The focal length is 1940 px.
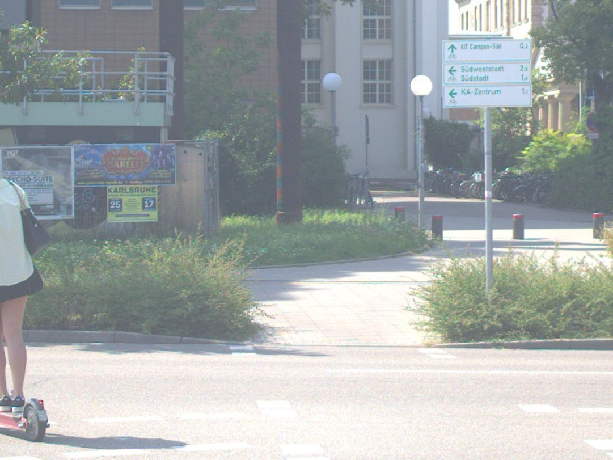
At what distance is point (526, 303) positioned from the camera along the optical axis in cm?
2157

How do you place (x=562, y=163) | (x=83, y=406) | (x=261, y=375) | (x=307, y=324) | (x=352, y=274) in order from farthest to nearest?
(x=562, y=163) > (x=352, y=274) > (x=307, y=324) > (x=261, y=375) > (x=83, y=406)

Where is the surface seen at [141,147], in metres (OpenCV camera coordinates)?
(-2.75, -1.37, 32.37)

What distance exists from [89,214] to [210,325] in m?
10.6

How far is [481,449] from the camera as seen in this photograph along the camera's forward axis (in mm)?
12275

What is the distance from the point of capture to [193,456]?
11948mm

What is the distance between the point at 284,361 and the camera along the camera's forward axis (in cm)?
1950

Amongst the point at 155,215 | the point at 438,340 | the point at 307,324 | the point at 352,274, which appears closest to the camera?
the point at 438,340

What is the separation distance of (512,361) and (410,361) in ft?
3.34

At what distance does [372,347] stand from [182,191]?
13223 mm

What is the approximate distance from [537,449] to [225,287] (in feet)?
33.9

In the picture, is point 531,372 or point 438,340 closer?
point 531,372

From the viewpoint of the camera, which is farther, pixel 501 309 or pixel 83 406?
pixel 501 309

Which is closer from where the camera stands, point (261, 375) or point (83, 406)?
point (83, 406)

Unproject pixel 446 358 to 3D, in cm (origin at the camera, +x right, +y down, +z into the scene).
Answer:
(142, 130, 1973)

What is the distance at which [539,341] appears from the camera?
21000mm

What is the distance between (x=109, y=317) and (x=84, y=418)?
26.8 feet

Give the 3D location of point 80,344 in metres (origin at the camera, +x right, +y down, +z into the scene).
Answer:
(-2.51, 1.26, 21.56)

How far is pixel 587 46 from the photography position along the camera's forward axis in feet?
201

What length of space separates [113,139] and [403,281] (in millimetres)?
7423

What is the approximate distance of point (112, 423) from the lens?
13617 mm

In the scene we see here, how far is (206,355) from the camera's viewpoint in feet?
65.2

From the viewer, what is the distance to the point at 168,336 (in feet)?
71.2
